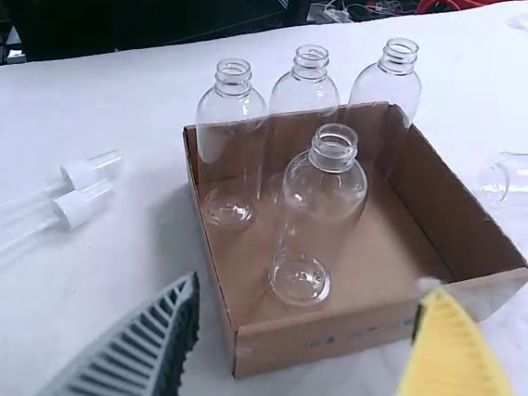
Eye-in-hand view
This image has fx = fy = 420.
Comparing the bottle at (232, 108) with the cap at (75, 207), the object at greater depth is the cap.
